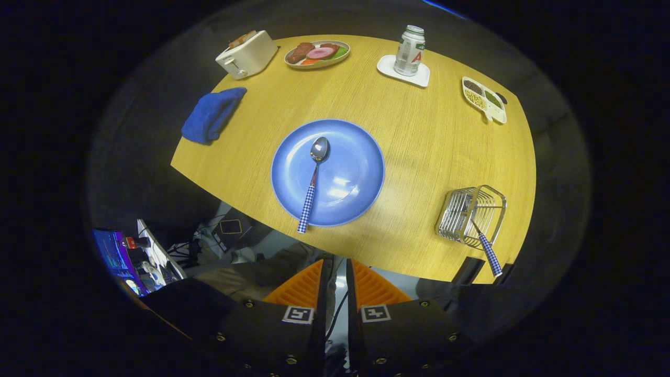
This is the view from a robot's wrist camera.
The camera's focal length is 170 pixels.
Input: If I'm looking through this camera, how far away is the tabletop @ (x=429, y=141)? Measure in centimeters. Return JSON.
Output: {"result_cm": 29.5}
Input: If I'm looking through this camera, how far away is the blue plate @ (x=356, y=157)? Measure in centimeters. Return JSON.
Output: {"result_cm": 30.1}
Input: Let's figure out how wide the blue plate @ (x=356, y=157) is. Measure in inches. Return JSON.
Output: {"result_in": 7.8}
